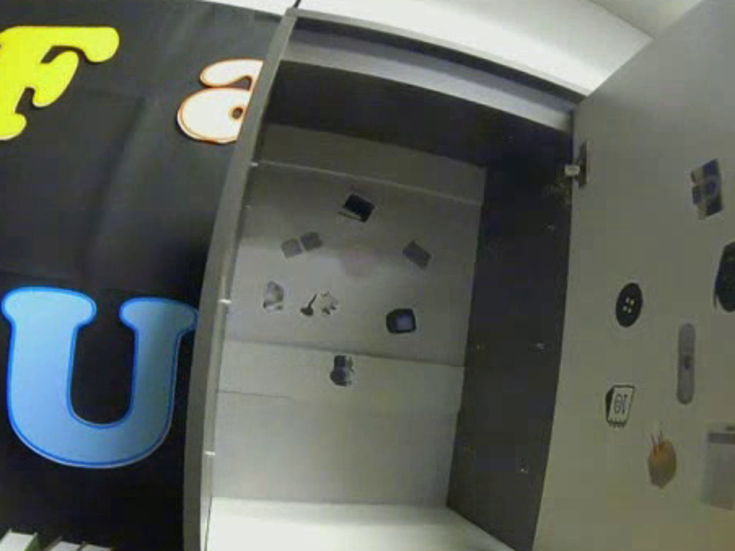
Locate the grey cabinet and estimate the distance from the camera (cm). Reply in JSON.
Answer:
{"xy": [343, 545], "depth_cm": 50.5}

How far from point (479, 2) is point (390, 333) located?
1.225 metres

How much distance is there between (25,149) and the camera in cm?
74.5

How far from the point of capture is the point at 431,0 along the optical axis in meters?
1.300

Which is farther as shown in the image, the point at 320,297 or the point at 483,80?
the point at 320,297

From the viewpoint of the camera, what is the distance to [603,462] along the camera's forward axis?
39.6cm

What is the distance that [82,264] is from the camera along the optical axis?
77.3 cm

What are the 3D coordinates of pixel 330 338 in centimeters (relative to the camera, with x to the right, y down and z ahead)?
(-5.5, 10.2, 74.9)

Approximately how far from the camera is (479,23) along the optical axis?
1.326 meters

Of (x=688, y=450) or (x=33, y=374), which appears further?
(x=33, y=374)

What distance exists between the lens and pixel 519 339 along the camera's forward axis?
63.5 centimetres

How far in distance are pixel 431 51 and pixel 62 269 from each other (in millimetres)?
653

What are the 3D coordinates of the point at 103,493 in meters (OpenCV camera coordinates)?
(-0.448, 0.374, 0.709)

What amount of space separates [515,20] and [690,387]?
1450mm

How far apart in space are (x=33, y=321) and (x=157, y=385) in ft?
0.808

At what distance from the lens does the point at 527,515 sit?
504mm

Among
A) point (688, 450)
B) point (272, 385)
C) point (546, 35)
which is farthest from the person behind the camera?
point (546, 35)

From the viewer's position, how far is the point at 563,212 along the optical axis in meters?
0.592
